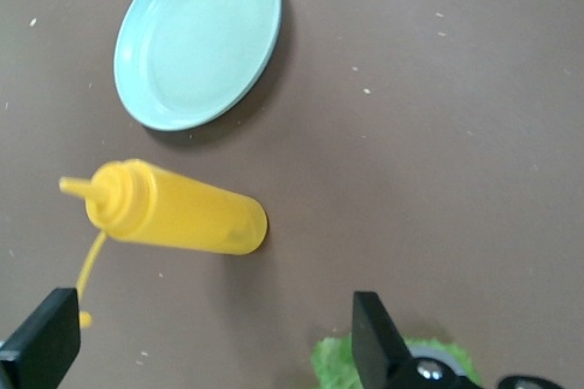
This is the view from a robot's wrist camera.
1. A vertical line starts at the photo's centre and slides sideways. To reach a side edge without ever crossing the bottle at pixel (136, 201), which way should it slide, right or left?
Right
2. To close the sideways distance to the bottle at pixel (136, 201), should the arm shift right or left as seen by the wrist camera?
Left
3. Which side of the image, right or left, is farther from the mint-green plate at pixel (201, 24)?
Right
4. If this photo were rotated a quarter turn anticlockwise, which part would the mint-green plate at pixel (201, 24) end up in, bottom or top?
Bottom
